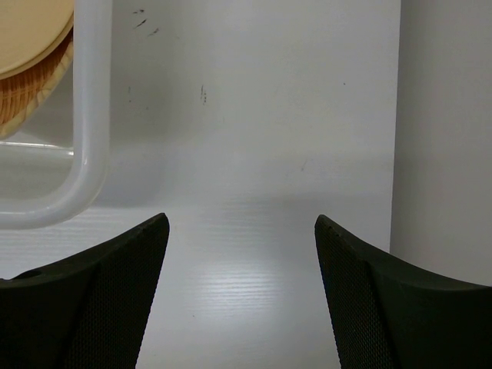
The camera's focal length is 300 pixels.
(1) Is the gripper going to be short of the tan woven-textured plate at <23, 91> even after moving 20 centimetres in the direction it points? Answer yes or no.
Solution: no
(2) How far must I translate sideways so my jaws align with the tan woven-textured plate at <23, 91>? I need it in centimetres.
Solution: 17.0 centimetres left
